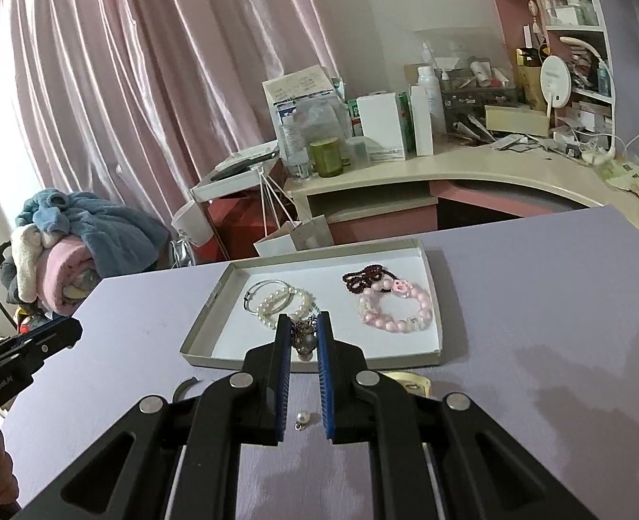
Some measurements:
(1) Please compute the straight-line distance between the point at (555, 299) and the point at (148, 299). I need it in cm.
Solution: Approximately 64.2 cm.
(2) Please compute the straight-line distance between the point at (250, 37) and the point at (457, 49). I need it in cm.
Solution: Approximately 75.5 cm.
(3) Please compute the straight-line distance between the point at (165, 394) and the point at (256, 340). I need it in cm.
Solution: Approximately 14.0 cm.
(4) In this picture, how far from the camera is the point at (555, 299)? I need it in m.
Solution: That's 0.265 m.
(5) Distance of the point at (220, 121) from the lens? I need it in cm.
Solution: It's roughly 98.2 cm from the lens.
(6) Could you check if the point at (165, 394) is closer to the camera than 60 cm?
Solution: Yes
